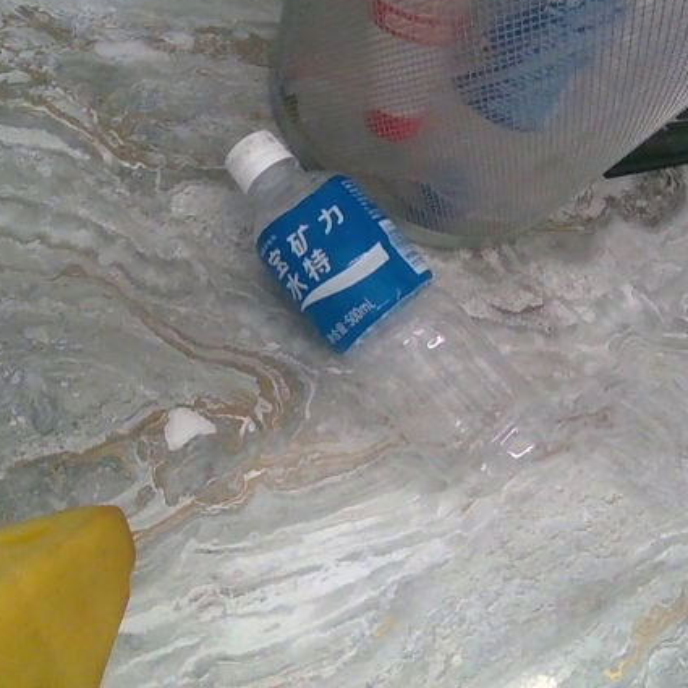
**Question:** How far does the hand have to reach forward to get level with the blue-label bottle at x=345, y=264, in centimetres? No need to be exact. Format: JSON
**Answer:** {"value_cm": 20}

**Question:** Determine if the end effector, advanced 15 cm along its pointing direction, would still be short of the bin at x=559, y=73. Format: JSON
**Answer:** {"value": true}

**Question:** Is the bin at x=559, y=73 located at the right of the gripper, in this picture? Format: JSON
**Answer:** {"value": true}

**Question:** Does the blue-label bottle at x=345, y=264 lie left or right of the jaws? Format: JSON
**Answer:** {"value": "left"}

